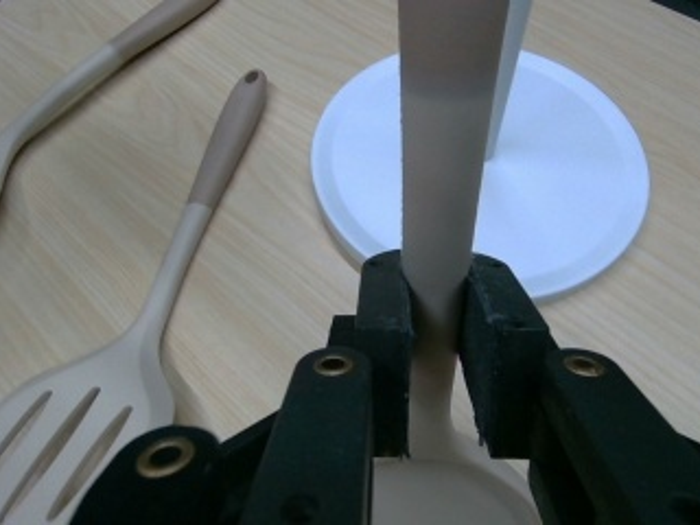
Along the depth axis, the spot at (16, 156) lies beyond the spot at (351, 475) by eleven inches.
Along the depth axis, the spot at (670, 101) lies beyond the spot at (451, 337) by nine inches.
Along the depth axis, the spot at (617, 55) lies beyond the spot at (130, 316) by three inches.
The depth of the spot at (147, 38) is fourteen inches.
As the crow flies, the spot at (617, 55) to the spot at (147, 38) is fourteen inches.
